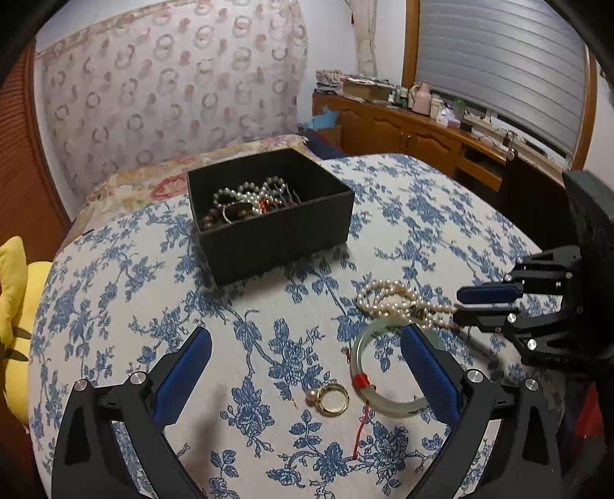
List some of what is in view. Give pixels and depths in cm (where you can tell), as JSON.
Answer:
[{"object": "flowered bed", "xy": [153, 180], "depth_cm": 96.7}, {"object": "wooden sideboard", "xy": [422, 130], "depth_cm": 114.2}, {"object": "black box", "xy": [268, 215], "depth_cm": 16.1}, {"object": "pearl necklace", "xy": [399, 303]}, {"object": "pale green jade bangle", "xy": [383, 368]}, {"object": "gold ring", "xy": [332, 399]}]

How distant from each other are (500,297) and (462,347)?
0.052 meters

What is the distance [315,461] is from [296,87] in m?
2.326

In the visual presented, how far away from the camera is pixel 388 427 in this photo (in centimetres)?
11.1

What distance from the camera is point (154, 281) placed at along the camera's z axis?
0.605 feet

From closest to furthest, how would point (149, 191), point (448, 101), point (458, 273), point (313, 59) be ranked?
point (458, 273), point (149, 191), point (448, 101), point (313, 59)

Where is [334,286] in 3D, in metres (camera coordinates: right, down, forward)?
(0.022, 0.021, 0.189)

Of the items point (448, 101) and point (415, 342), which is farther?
point (448, 101)

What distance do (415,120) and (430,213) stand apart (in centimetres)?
129.1

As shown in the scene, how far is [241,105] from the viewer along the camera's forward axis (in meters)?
1.627

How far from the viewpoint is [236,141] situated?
1.832 m

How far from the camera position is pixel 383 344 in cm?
15.3

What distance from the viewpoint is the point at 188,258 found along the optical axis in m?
0.207

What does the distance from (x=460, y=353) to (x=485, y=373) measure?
0.030 metres

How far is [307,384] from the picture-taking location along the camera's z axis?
133 millimetres

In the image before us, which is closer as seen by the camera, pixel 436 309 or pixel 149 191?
pixel 436 309

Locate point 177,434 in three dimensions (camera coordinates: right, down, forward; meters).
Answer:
(-0.080, 0.107, 0.100)

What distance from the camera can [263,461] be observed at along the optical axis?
0.316ft
